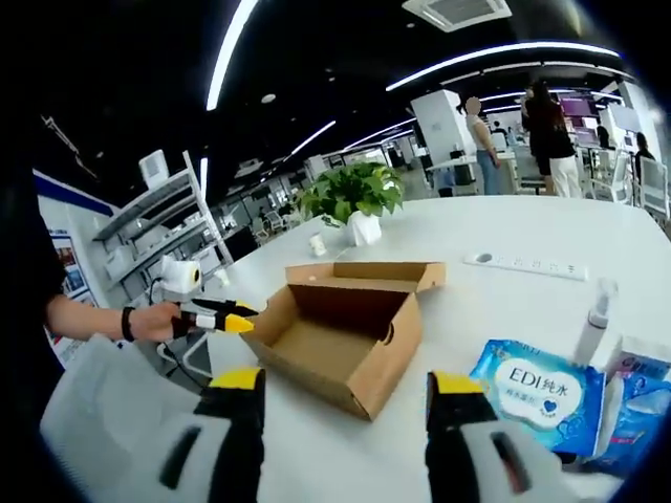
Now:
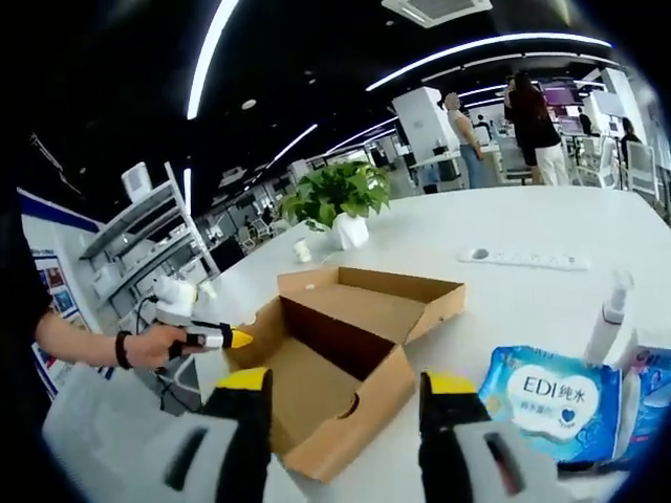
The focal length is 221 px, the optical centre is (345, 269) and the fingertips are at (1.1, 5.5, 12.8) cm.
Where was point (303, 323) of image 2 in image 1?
[316, 309]
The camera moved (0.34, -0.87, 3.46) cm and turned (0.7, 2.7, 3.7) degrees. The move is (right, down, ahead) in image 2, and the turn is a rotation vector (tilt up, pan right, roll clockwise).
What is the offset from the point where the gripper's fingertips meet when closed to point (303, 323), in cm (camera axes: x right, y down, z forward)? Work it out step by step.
Match in image 1: (316, 309)
Lens distortion: small
Without the rotation = (316, 309) rotated by (-0.7, -2.7, -3.7) degrees = (308, 314)
Parallax in y = 314 - 323 = -9 px, too small to triangulate
Depth ≈ 37.5 cm
Right of the camera ≈ -7.3 cm
Down from the camera ≈ 9.4 cm
From the fingertips = (right, down, depth) - fingertips = (-7.3, 9.4, 37.5) - (1.1, 5.5, 12.8) = (-8.4, 3.9, 24.7) cm
Is that point where the fingertips would close? no
